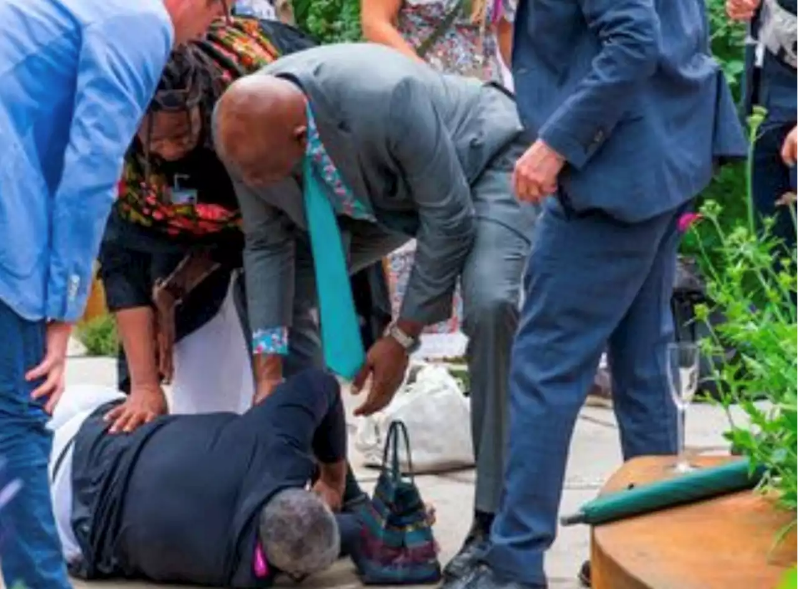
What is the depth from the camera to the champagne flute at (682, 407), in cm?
645.3
